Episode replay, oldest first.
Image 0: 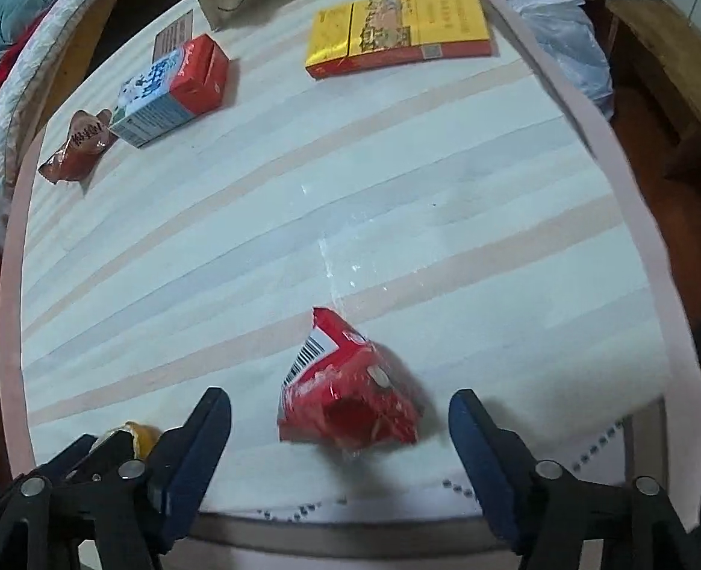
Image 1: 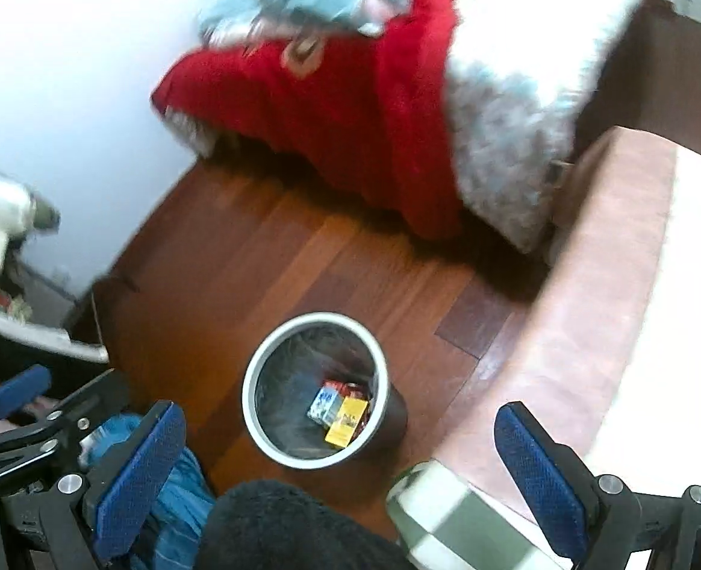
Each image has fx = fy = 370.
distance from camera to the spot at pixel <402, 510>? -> Depth: 274 mm.
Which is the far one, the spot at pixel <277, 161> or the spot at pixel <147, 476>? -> The spot at pixel <277, 161> is the more distant one.
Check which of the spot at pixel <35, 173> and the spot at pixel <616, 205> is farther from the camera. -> I think the spot at pixel <35, 173>.
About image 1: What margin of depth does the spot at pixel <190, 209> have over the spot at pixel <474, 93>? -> Depth difference is 999 mm.
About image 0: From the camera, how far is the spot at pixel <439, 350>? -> Approximately 142 mm.
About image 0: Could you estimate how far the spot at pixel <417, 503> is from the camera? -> Approximately 132 mm.
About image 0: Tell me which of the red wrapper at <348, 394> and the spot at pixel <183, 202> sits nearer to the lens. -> I'd say the red wrapper at <348, 394>.
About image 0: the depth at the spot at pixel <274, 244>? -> 176 mm from the camera.
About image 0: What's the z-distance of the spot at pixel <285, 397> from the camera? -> 135 mm, roughly.
